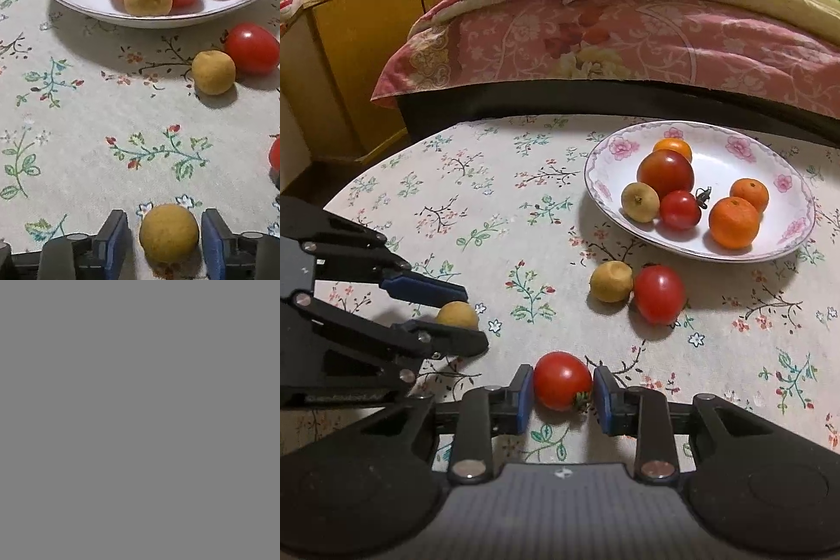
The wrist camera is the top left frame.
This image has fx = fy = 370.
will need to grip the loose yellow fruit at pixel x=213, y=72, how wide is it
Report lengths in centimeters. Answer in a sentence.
The breadth of the loose yellow fruit at pixel x=213, y=72 is about 2.6 cm.
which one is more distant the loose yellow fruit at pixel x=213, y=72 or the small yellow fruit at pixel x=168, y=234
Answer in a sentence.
Of the loose yellow fruit at pixel x=213, y=72 and the small yellow fruit at pixel x=168, y=234, the one farther from the camera is the loose yellow fruit.
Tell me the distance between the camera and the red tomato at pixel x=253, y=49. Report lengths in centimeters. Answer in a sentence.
The camera's distance to the red tomato at pixel x=253, y=49 comes out to 20.6 cm.
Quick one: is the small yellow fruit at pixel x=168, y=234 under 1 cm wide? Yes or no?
no
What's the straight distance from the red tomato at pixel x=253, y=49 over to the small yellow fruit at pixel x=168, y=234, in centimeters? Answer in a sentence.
The red tomato at pixel x=253, y=49 and the small yellow fruit at pixel x=168, y=234 are 11.7 cm apart.
